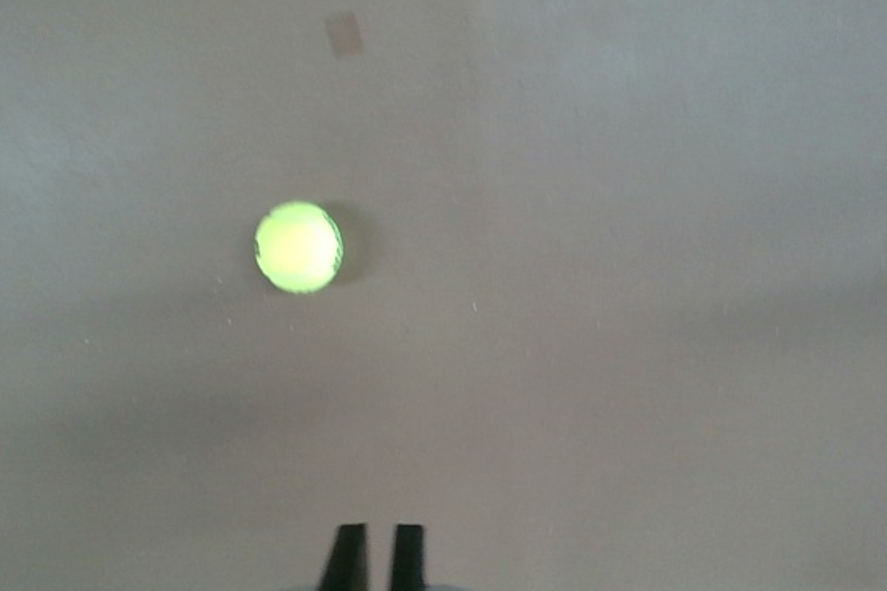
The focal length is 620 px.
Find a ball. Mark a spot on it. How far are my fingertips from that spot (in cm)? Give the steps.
Where the fingertips would meet: at (382, 561), depth ≈ 16.4 cm
Ball: at (299, 249), depth ≈ 47.6 cm
Ahead = object depth - fingertip depth = 47.6 - 16.4 = 31.2 cm
Right of the fingertips ≈ -8.4 cm
Down from the fingertips ≈ -12.1 cm
Distance = √(ahead² + right² + down²) = √(31.2² + (-8.4)² + (-12.1)²) = 34.5 cm
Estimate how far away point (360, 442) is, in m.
0.568
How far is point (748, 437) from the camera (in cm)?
57.4
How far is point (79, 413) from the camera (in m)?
0.556
